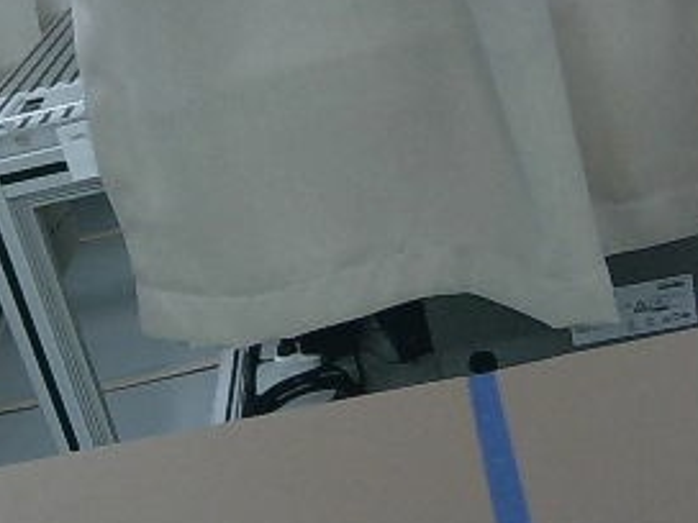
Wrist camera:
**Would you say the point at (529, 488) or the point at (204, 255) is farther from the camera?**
The point at (204, 255)

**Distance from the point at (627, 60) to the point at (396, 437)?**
0.629 metres

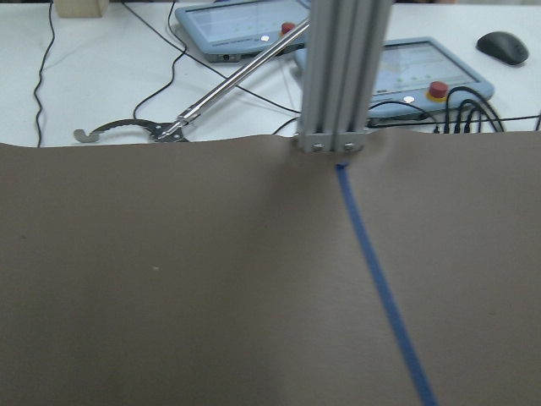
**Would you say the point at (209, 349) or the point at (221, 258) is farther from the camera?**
The point at (221, 258)

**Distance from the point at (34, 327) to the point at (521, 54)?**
0.928 metres

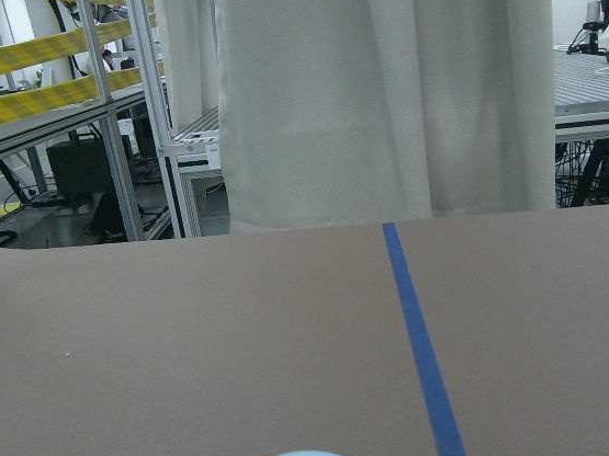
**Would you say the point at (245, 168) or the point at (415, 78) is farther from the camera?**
The point at (245, 168)

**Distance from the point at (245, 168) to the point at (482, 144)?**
0.448 metres

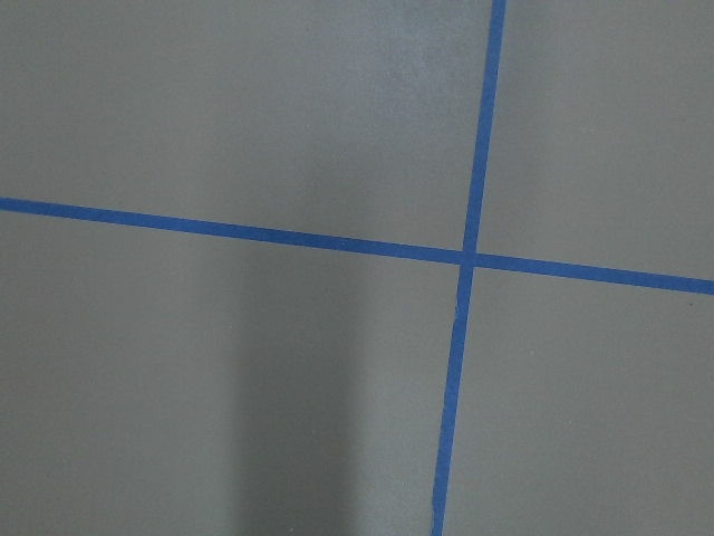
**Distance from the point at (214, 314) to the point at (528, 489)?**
0.267 metres

